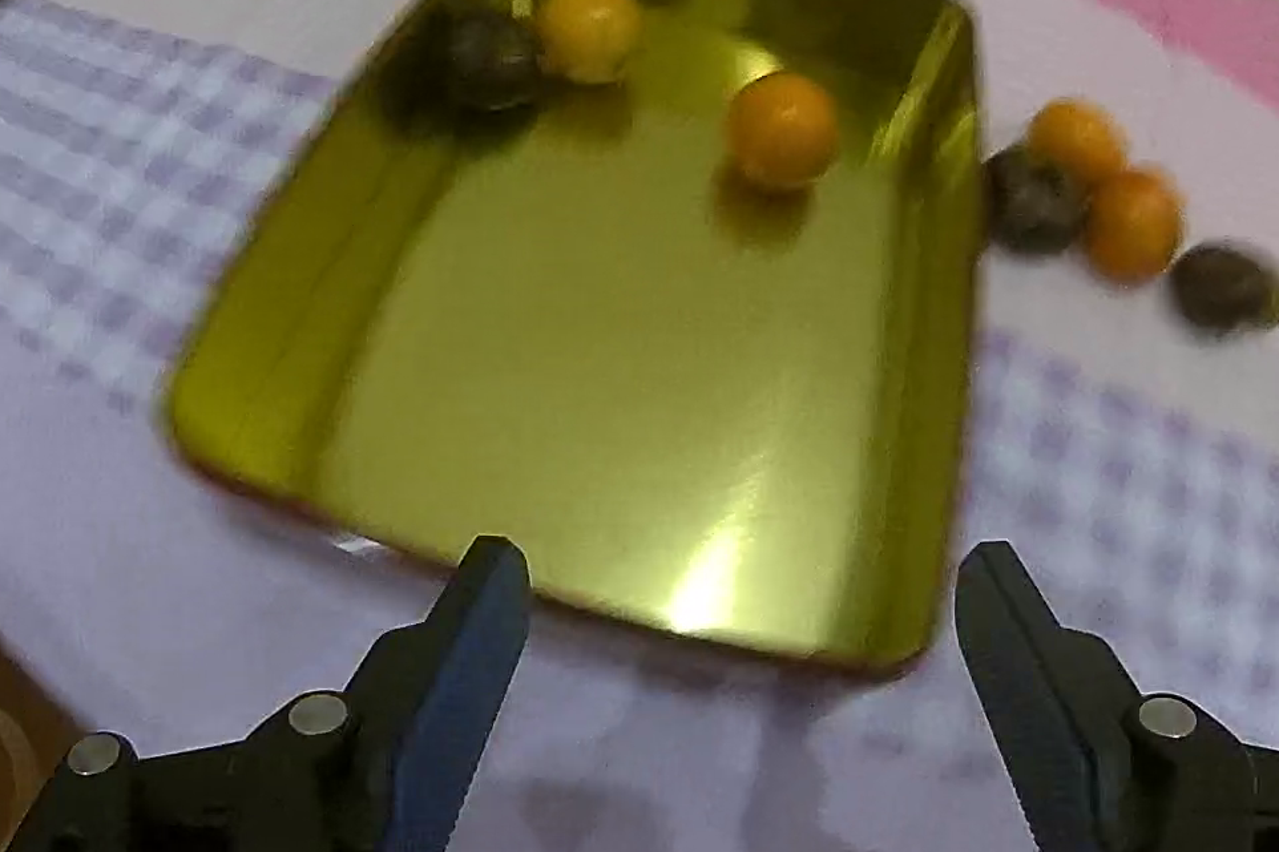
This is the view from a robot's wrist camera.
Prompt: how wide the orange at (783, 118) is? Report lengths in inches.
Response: 1.4in.

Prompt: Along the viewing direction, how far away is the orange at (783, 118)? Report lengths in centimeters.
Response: 24.3cm.

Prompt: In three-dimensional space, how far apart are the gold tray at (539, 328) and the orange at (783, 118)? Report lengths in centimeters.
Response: 9.6cm.

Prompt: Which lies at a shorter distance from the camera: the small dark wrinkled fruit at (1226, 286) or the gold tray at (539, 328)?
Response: The gold tray.

